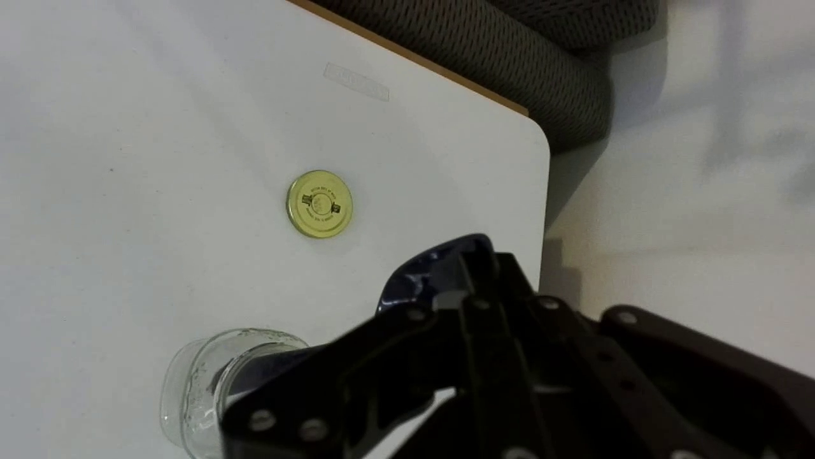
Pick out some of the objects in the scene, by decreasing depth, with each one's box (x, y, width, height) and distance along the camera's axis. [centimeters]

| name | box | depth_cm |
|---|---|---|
| gray woven chair | [313, 0, 345, 153] | 74.9 |
| gold jar lid | [287, 170, 66, 68] | 45.3 |

